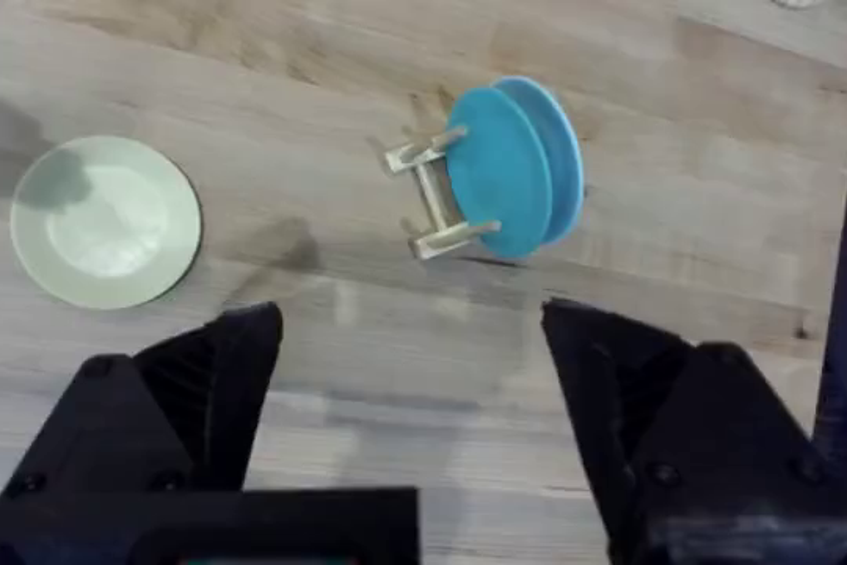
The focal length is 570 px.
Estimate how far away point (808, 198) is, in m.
0.528
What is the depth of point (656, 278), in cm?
48.9
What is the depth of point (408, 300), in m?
0.436
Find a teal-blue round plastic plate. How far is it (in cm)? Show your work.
Location: (498, 162)
Edges: (478, 88), (520, 257)
Apparent size = √((520 - 478)² + (257 - 88)²) = 174 px
Physical size ≈ 11.2 cm
Distance from the camera = focal length × physical size / apparent size = 570 × 11.2 / 174 = 36.7 cm
